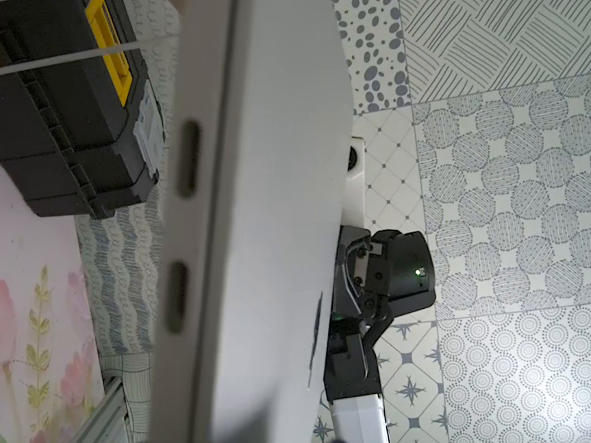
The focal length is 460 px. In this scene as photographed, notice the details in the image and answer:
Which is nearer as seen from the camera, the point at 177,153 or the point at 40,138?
the point at 177,153

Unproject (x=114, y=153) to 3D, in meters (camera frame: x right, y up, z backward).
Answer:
(-0.232, 0.081, -0.557)

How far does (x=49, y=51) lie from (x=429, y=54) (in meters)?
0.57

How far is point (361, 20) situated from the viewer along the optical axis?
767mm

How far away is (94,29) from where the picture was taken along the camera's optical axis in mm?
487

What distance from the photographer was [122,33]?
57.6cm

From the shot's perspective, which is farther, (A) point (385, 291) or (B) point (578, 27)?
(B) point (578, 27)

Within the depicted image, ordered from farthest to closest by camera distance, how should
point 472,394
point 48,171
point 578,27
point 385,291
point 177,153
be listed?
point 472,394 → point 578,27 → point 48,171 → point 385,291 → point 177,153

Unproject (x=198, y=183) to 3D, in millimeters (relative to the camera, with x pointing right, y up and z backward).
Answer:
(-13, 5, -60)

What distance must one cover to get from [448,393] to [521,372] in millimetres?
122

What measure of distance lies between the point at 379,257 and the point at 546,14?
57.1 centimetres

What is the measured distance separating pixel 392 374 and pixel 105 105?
2.053 feet

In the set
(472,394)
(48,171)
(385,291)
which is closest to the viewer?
(385,291)

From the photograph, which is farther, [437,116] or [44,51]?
[437,116]

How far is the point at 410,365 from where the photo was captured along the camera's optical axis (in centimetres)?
83.3

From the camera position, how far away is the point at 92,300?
83.0 cm

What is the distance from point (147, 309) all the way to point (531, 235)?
0.67 m

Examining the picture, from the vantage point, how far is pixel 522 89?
77.4 centimetres

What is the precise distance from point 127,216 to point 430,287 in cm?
55.2

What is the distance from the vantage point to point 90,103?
51.2 cm

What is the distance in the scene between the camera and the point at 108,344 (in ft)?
2.75

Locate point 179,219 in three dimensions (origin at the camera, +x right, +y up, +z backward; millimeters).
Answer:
(-16, 0, -61)

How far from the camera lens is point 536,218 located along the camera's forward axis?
2.611ft
